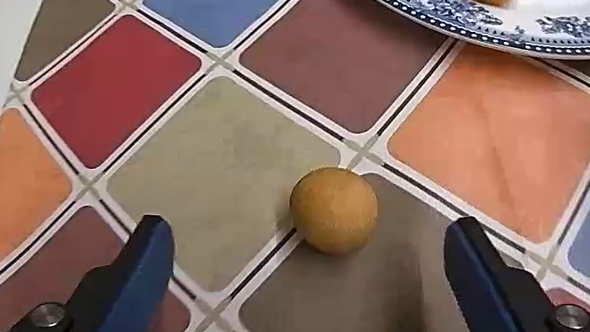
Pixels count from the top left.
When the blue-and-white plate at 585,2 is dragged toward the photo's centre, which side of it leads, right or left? left
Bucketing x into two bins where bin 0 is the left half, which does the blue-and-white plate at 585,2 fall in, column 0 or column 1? column 1
